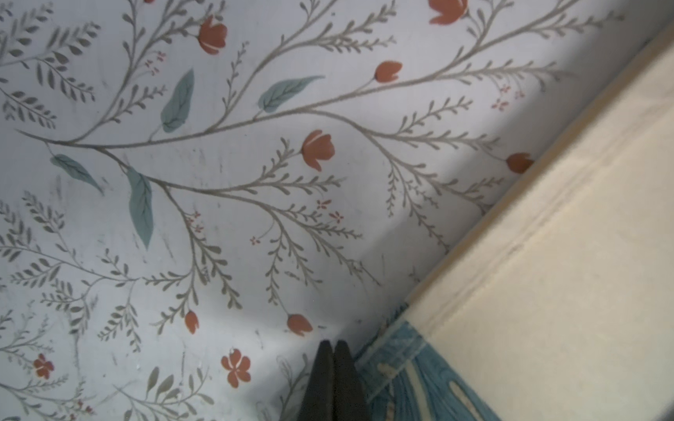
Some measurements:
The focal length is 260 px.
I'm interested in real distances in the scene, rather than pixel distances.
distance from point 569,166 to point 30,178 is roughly 0.261 m
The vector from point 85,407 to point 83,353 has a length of 0.029 m.
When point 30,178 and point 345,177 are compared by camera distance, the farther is point 30,178.
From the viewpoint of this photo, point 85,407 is 0.148 m away.
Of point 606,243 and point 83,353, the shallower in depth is point 606,243.
